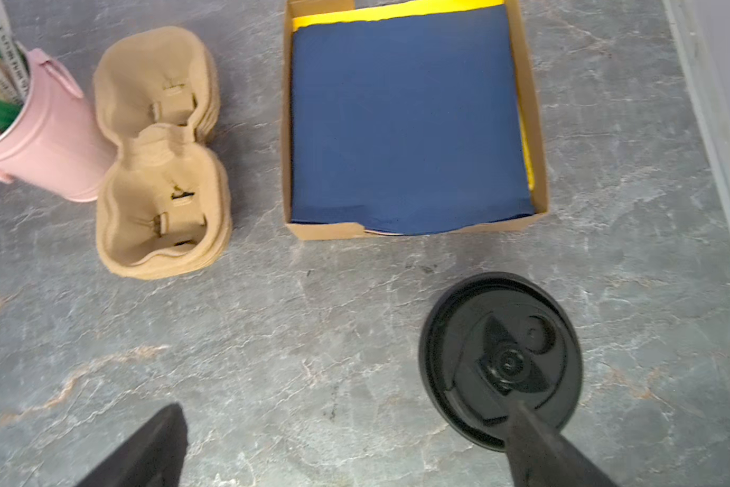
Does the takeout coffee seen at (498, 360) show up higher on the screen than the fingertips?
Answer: Yes.
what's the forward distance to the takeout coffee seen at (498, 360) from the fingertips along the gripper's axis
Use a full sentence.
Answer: The approach depth from the fingertips to the takeout coffee seen at (498, 360) is about 2.9 inches.
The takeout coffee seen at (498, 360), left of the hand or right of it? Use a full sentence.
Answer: Relative to my fingers, the takeout coffee seen at (498, 360) is on my right.
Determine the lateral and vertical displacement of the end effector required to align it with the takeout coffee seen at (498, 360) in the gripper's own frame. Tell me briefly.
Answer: It's 3.3 inches right and 2.3 inches down.
